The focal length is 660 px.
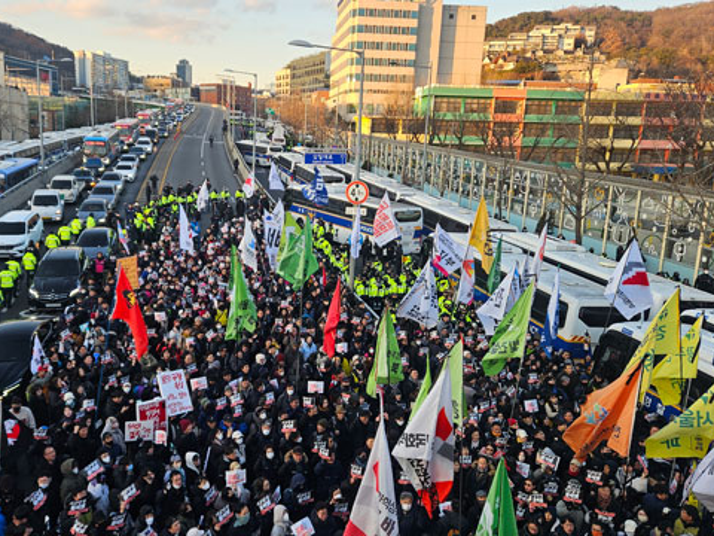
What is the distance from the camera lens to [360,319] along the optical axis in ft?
46.8

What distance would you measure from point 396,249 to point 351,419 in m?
13.0

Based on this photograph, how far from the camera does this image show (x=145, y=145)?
62490 millimetres

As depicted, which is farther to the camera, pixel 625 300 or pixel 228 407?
pixel 625 300

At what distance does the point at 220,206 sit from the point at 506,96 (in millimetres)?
48469

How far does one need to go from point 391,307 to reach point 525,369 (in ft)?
16.6

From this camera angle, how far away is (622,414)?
8316 mm

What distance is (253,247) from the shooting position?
1670 cm

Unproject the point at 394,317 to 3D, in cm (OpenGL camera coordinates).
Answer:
(90, -119, -1593)

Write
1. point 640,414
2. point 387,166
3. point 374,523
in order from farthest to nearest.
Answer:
point 387,166, point 640,414, point 374,523

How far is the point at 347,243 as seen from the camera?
83.7 feet

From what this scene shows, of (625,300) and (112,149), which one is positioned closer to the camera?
(625,300)

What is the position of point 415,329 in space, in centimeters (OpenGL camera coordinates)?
(134, -142, -1530)

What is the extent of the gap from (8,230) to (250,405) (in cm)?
1774

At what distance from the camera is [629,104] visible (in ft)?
200

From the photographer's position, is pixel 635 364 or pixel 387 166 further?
pixel 387 166

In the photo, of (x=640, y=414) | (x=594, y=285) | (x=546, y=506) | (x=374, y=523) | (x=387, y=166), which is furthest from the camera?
(x=387, y=166)

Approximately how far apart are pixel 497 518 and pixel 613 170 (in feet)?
162

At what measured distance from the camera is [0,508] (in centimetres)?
756

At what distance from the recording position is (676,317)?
10121mm

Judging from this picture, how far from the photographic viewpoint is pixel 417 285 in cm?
1332

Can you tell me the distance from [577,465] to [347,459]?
319 cm

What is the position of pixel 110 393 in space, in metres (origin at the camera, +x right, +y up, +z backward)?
(-4.09, -2.09, -10.75)
